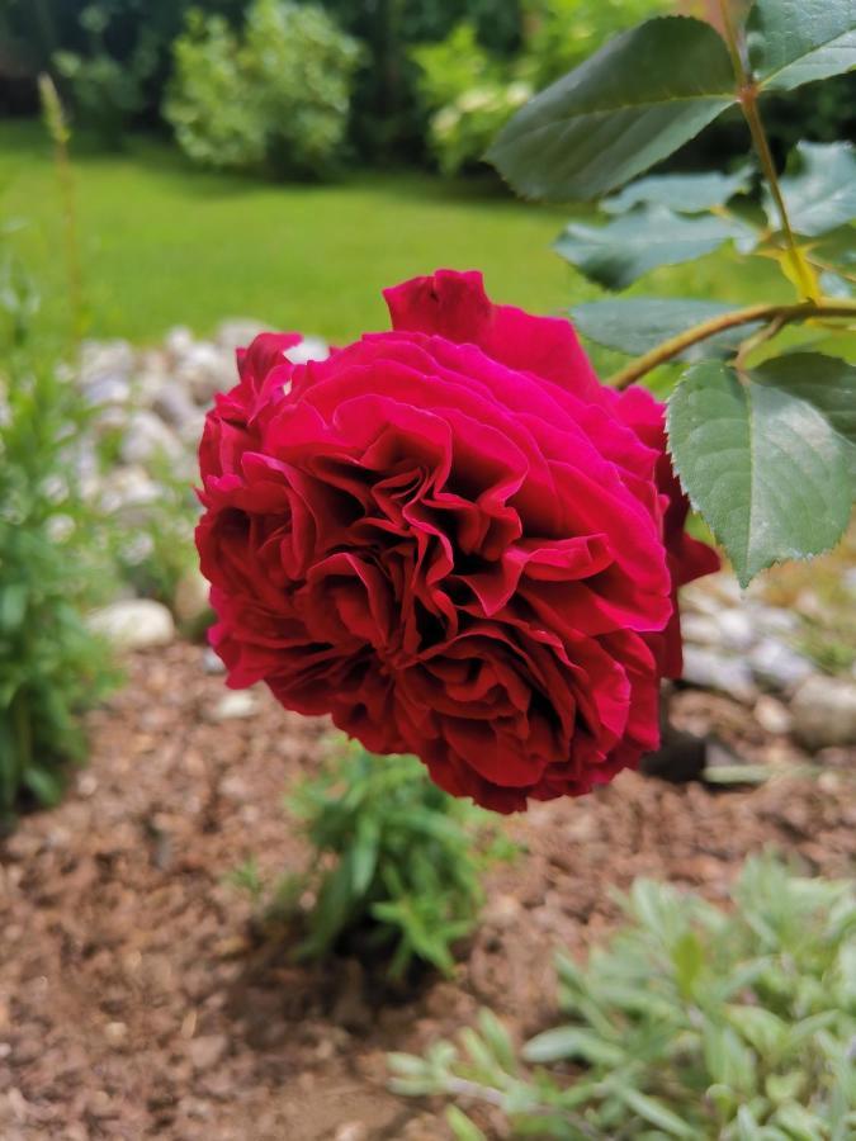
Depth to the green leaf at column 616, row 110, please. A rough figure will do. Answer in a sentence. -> Its depth is about 13 in.
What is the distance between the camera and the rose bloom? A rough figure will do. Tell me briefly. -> Approximately 12 in.
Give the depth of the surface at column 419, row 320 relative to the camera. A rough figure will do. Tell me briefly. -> Approximately 12 in.
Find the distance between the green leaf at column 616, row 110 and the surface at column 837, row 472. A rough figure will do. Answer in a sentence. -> It's about 3 in.
